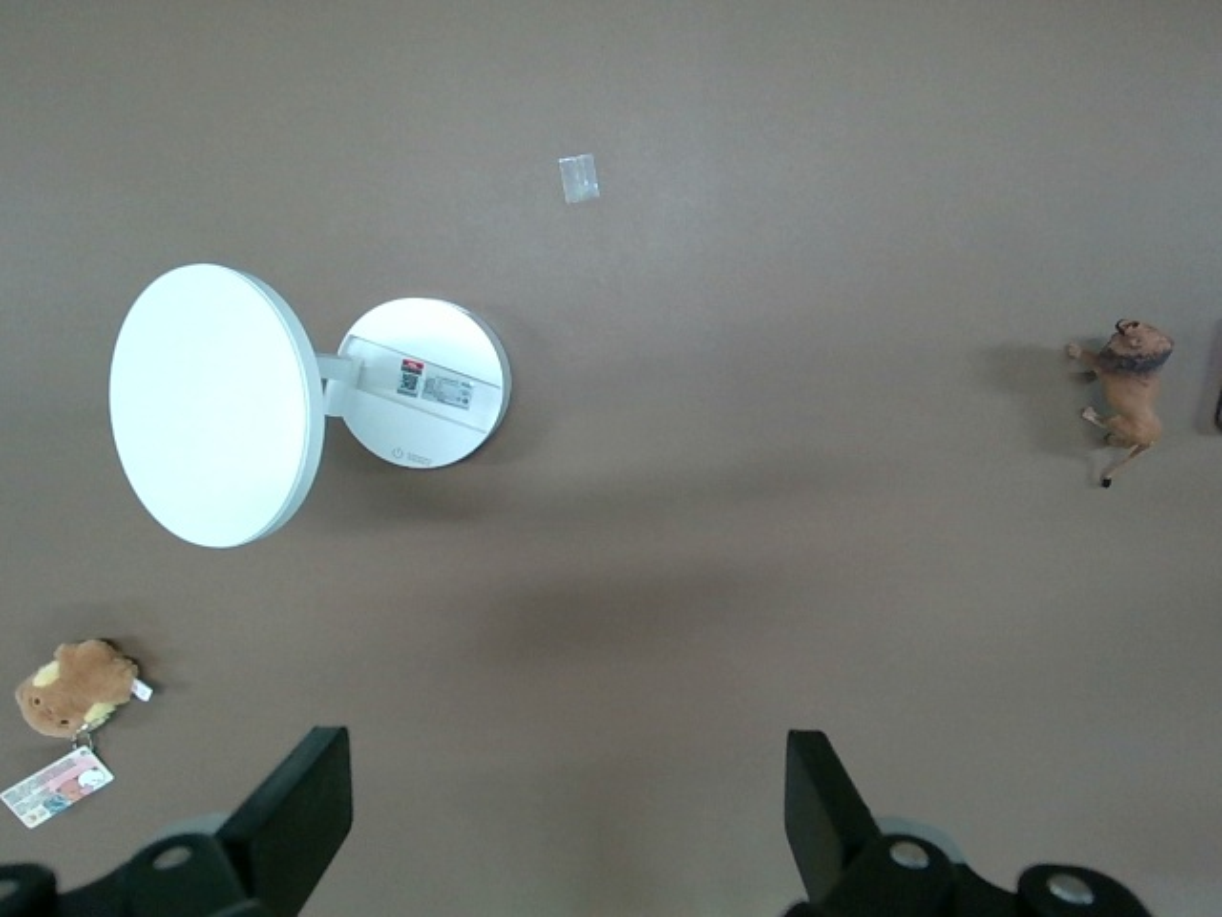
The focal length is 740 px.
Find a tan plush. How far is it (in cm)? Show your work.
Location: (79, 688)
Endpoints: (51, 662), (105, 719)
Apparent span = √((105 − 51)² + (719 − 662)²) = 79 px
Real span ≈ 5.8 cm
Depth = focal length × real span ÷ apparent span = 740 × 5.8 ÷ 79 = 54.3 cm
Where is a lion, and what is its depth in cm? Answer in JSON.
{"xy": [1131, 362], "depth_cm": 48.8}
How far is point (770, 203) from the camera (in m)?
0.520
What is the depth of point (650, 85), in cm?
50.5
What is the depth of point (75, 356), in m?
0.538
